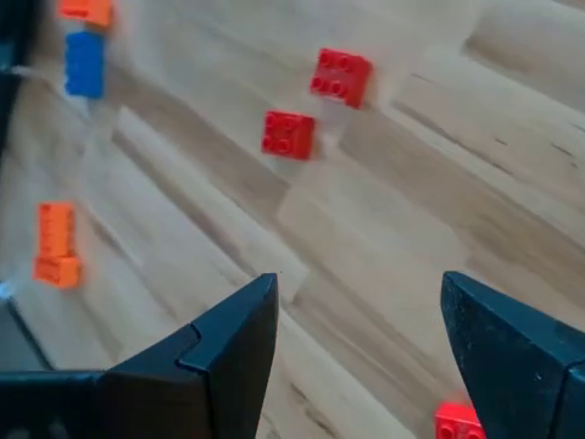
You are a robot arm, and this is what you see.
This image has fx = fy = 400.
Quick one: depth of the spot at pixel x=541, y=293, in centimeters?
approximately 21 centimeters
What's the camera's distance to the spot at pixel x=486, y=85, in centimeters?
approximately 22 centimeters
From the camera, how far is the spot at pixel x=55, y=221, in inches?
approximately 19 inches
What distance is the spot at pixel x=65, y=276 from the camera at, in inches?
approximately 19 inches
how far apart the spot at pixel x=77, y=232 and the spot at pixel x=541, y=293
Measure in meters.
approximately 0.48 meters
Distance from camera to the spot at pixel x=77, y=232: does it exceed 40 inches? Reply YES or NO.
NO
